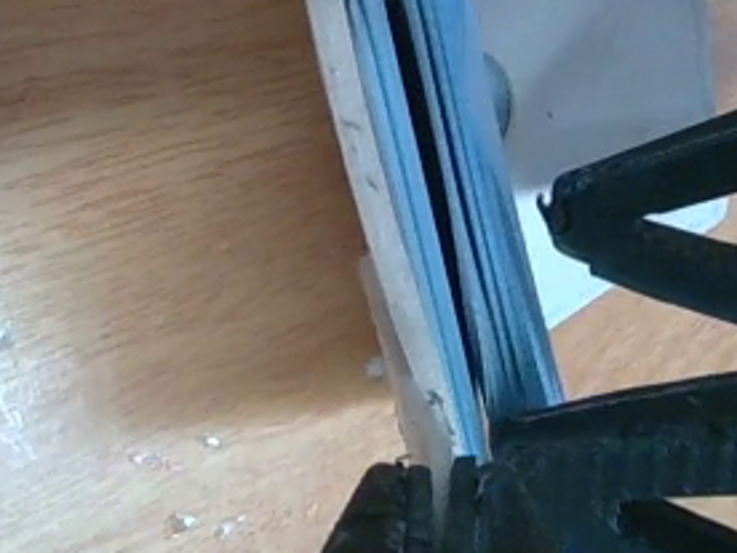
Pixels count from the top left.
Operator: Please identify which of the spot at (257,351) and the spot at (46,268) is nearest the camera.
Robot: I'd say the spot at (46,268).
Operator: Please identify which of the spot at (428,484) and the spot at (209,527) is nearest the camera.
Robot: I'd say the spot at (428,484).
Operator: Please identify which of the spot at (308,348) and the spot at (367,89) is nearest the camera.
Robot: I'd say the spot at (367,89).
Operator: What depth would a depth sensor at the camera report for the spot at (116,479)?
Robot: It's 6.5 in away.
